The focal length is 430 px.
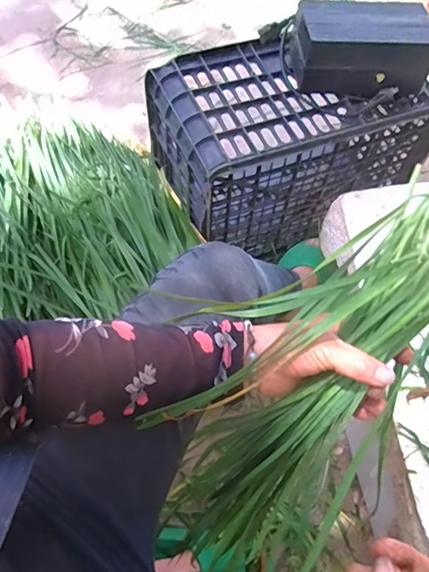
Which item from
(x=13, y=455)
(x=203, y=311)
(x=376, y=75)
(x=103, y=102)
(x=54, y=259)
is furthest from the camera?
(x=103, y=102)

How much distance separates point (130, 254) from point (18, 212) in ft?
0.690

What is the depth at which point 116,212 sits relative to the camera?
0.810 metres

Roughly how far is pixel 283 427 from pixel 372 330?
11.3 centimetres

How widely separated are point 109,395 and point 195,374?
68mm

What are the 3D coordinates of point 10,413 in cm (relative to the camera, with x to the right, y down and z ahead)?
(-14.0, 8.8, 29.4)

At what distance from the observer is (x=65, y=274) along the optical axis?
0.781 meters

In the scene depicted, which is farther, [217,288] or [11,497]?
[217,288]

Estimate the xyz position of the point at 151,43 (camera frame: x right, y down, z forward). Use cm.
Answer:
(-18.6, -71.9, 130.8)

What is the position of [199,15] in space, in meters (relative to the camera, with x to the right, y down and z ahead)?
(-0.046, -0.832, 1.359)

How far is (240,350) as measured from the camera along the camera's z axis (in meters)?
0.349

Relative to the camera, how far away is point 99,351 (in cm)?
32.3

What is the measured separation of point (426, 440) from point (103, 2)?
1.491 m

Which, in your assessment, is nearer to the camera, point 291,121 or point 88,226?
point 291,121

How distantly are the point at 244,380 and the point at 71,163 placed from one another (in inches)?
25.07

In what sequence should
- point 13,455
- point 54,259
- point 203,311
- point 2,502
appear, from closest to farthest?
point 2,502, point 13,455, point 203,311, point 54,259

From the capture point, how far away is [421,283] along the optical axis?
328 millimetres

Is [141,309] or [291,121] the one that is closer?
[141,309]

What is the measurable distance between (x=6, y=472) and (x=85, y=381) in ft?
0.247

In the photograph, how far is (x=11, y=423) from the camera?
29.3cm

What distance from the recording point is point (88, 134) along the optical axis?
0.884 meters

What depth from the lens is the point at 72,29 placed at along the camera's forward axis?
4.315 ft

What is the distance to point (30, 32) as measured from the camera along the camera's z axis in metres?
1.285
